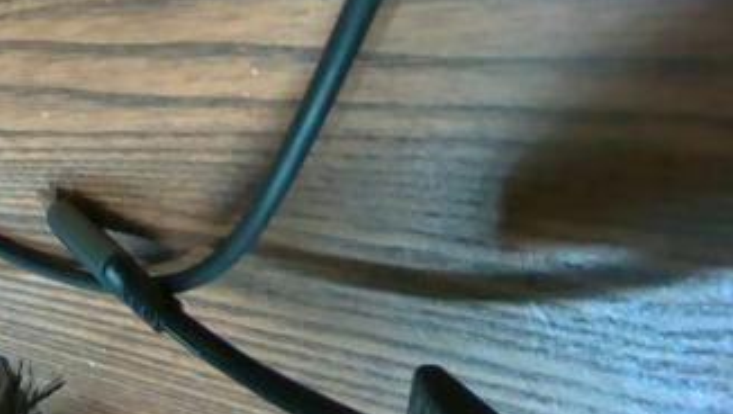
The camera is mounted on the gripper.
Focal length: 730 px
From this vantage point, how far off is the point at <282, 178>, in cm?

Roughly 11.6 centimeters from the viewpoint.

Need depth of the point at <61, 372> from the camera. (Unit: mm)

190 millimeters from the camera.

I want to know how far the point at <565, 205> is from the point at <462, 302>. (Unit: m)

About 0.025 meters, straight-line.

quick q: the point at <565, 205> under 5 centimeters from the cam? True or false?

False

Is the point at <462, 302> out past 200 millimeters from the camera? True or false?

False

